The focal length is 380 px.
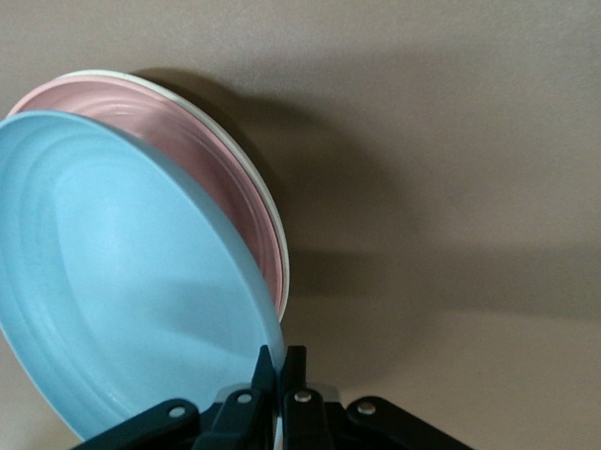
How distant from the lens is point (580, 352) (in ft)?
0.63

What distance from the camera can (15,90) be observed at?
24.4 cm

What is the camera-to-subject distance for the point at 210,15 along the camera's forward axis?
7.23 inches

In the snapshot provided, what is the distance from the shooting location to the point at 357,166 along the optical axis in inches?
7.52

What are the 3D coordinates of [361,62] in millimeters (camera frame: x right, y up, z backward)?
(28, 74, -173)

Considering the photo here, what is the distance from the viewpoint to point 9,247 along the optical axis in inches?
8.15

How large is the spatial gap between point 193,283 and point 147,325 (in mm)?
49

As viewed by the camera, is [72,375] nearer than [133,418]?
No

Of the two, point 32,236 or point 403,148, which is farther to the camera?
point 32,236

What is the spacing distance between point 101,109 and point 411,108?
159 millimetres

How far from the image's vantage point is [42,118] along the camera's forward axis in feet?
0.52

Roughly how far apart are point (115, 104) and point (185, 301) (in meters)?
0.11

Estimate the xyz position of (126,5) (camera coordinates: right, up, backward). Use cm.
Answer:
(-8.9, 11.2, -19.6)

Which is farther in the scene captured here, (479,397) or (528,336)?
(479,397)

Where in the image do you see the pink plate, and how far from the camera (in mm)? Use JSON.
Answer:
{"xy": [194, 155], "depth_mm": 196}

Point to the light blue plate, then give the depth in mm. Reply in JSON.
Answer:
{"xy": [119, 283], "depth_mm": 208}

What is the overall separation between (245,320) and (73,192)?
10.9 cm

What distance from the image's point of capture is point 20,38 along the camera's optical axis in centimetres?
22.6

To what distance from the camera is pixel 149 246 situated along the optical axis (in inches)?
7.45

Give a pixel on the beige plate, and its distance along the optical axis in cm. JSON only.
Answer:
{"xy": [273, 218], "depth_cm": 18.9}
